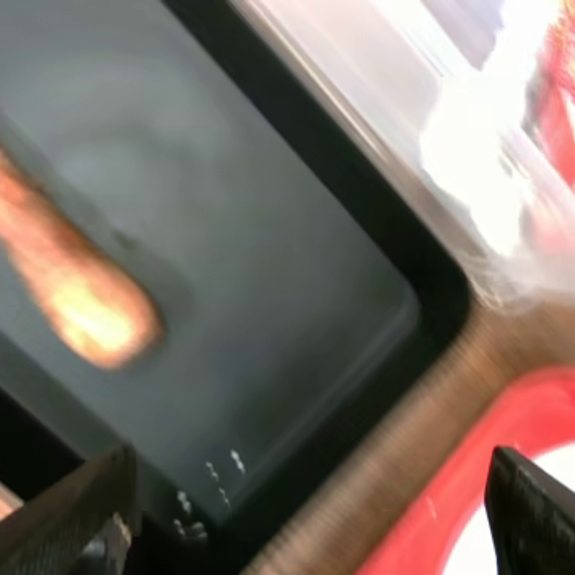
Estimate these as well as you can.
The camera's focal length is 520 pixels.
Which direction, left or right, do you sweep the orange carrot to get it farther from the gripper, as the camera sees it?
left
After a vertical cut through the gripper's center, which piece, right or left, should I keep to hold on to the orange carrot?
left
